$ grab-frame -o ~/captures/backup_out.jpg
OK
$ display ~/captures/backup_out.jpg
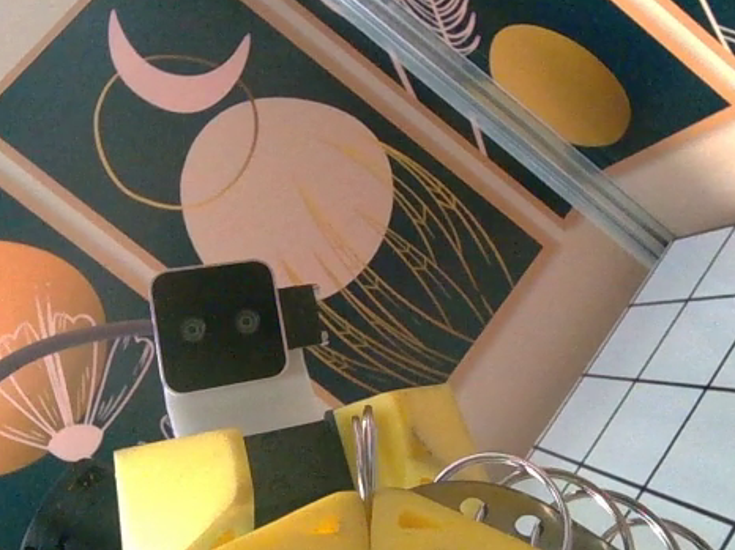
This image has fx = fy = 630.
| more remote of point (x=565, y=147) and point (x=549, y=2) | point (x=565, y=147) |
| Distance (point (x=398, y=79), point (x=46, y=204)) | 44 centimetres |
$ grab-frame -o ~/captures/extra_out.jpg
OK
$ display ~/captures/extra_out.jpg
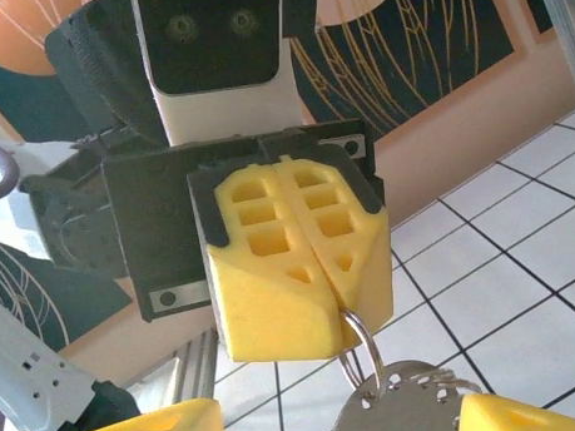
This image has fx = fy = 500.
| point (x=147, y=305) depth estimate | 19 centimetres |
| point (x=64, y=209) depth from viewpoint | 28 centimetres |
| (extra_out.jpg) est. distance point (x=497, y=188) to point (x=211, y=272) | 60 centimetres |
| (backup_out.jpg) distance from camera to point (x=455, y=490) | 13 centimetres |
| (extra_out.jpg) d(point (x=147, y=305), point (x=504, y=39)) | 71 centimetres |
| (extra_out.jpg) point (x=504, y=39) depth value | 71 centimetres |
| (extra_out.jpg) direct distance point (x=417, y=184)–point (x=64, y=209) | 59 centimetres |
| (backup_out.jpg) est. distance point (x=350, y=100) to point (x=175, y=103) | 21 centimetres |
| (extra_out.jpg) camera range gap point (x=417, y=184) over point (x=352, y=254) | 64 centimetres |
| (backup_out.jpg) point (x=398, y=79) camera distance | 78 centimetres |
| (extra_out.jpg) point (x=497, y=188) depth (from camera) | 64 centimetres |
